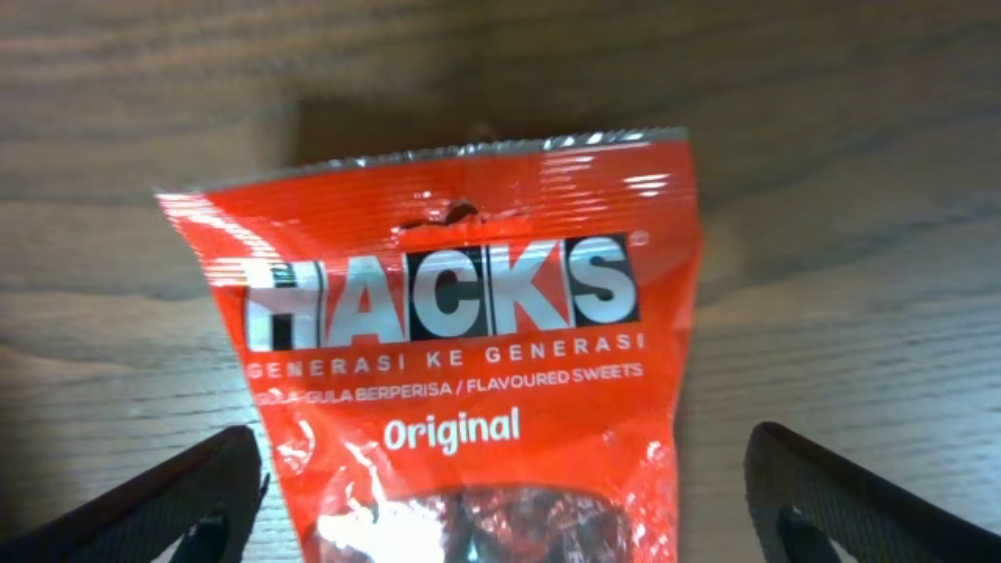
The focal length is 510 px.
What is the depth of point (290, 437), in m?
0.114
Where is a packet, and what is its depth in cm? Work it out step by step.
Location: (454, 283)
Endpoints: (247, 382), (687, 342)
Size in pixels = sqrt((687 - 247)^2 + (382 - 342)^2) = 442 px
True size ≈ 10.1 cm
Distance from the camera = focal length * true size / size in pixels = 510 * 10.1 / 442 = 11.7 cm
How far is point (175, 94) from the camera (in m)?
0.124
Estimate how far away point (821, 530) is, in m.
0.071
